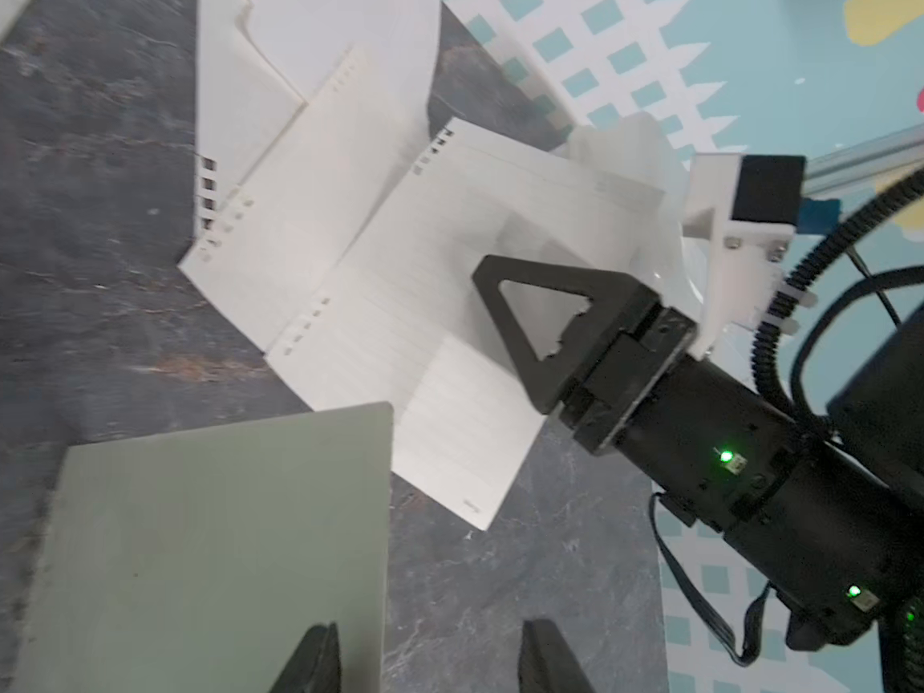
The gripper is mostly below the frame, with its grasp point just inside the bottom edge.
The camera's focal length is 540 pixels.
> I need the distance from the fingertips to the lined page near 395,336. Report lengths in cm. Don't use digits.
Twenty-one centimetres.
